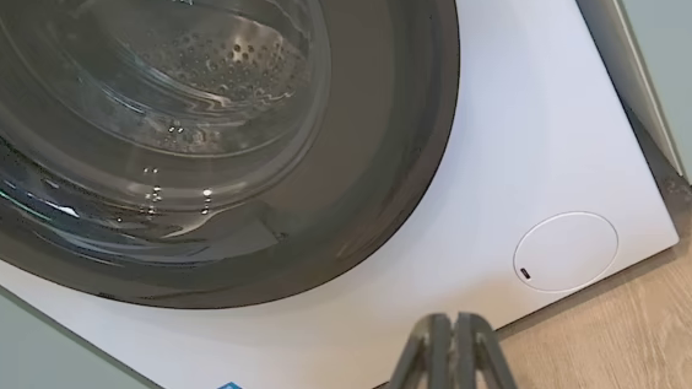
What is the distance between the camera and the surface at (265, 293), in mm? Around 595mm.
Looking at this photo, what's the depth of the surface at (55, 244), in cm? Looks like 58.5cm.
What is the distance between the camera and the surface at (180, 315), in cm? The camera is 66.2cm from the surface at (180, 315).
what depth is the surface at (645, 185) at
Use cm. 55.4cm, roughly.
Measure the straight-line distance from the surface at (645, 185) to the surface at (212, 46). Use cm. Around 41.0cm, point to point.
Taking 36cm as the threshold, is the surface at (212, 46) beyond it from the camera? Yes
